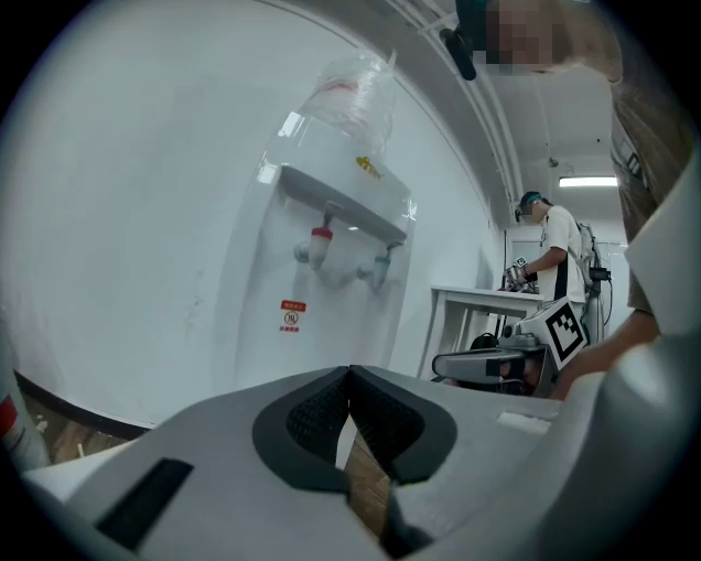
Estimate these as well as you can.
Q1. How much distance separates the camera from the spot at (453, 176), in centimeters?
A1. 124.5

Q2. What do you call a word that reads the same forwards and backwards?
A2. A palindrome.

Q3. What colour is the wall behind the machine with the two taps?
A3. The wall is white.

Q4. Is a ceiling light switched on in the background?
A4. Yes, it is lit.

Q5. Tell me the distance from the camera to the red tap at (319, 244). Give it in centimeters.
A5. 18.4

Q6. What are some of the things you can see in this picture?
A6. There is a water dispenser, a white table, gripper jaws, a ceiling light and two people.

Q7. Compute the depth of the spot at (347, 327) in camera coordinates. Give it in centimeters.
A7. 27.9

